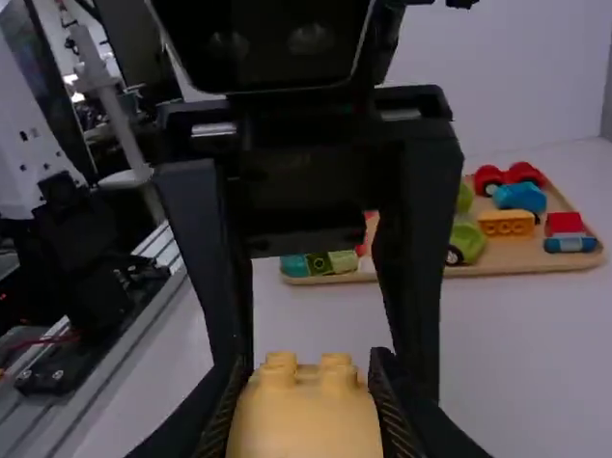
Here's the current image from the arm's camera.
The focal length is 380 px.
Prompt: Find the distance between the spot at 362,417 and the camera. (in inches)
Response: About 3.2 in.

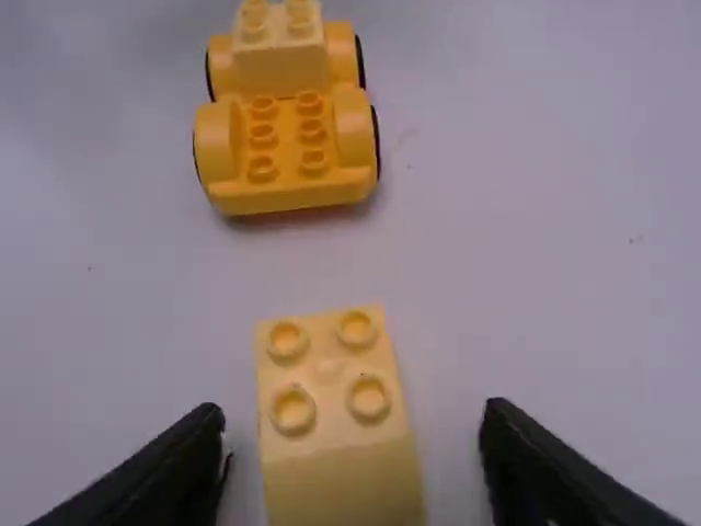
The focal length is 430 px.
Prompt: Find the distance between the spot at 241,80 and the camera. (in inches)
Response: About 5.9 in.

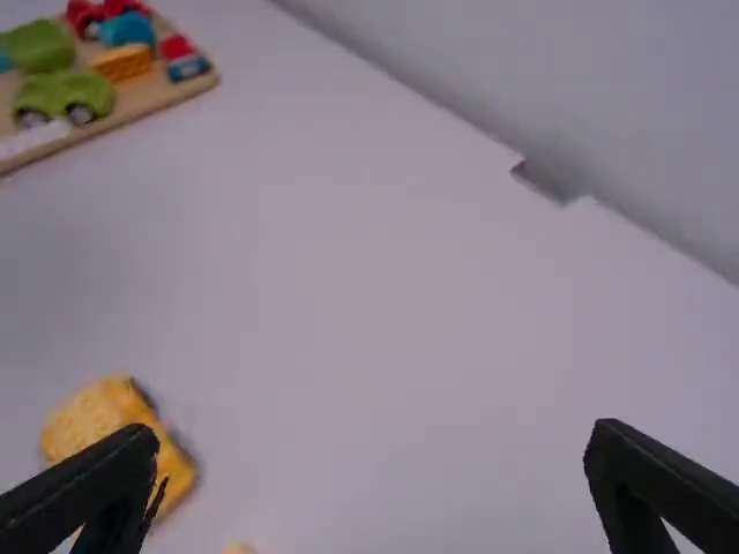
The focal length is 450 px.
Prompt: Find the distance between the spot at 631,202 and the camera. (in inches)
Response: About 16.4 in.

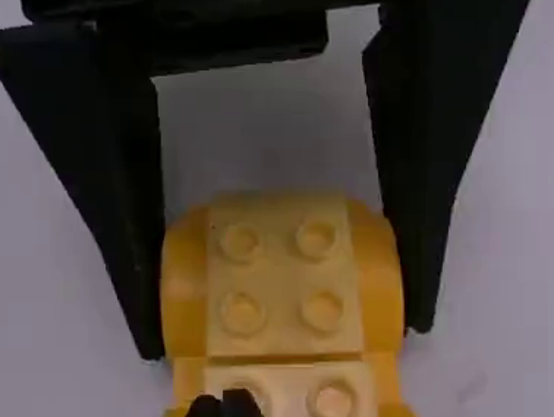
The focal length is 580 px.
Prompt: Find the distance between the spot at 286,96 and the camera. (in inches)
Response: About 7.7 in.

